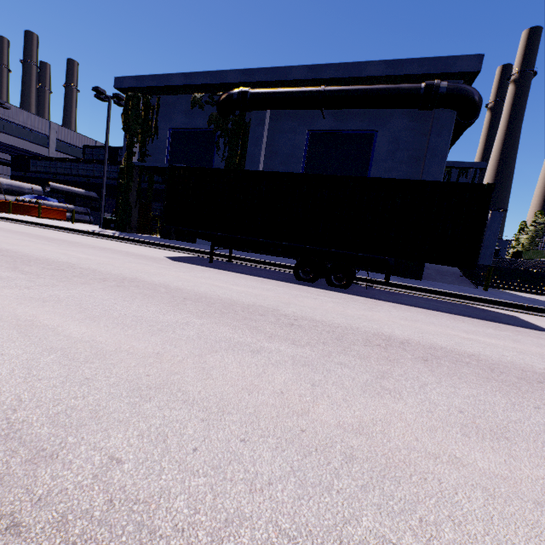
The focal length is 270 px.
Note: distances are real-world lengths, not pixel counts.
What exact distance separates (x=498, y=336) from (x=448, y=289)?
6.47 m

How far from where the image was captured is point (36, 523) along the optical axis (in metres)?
1.05

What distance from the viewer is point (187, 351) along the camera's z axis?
2715 mm

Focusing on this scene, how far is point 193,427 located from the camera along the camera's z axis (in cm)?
167

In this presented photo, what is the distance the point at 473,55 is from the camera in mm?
12484

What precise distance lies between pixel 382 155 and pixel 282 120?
637cm

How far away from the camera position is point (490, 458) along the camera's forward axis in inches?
70.2

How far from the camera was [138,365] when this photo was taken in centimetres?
231

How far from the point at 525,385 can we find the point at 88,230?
1927 centimetres

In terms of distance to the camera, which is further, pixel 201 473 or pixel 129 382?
pixel 129 382

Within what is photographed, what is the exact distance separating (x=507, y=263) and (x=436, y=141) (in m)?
18.1

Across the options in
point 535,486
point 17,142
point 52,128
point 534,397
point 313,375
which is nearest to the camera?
point 535,486

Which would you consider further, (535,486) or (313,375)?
(313,375)

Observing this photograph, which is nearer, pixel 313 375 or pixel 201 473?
pixel 201 473

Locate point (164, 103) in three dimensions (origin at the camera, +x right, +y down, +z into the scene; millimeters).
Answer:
(-7579, -11893, 19172)

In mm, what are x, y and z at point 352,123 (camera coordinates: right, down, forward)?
(4534, -8371, 15352)

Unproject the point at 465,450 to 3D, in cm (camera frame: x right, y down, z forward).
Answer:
(130, 119, 183)

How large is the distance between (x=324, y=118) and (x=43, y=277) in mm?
15771

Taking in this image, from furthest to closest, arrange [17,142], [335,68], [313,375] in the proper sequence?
1. [17,142]
2. [335,68]
3. [313,375]

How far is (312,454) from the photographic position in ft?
5.25

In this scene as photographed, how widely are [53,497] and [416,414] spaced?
2328mm

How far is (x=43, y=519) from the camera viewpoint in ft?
3.49

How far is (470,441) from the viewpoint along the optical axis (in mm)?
1932
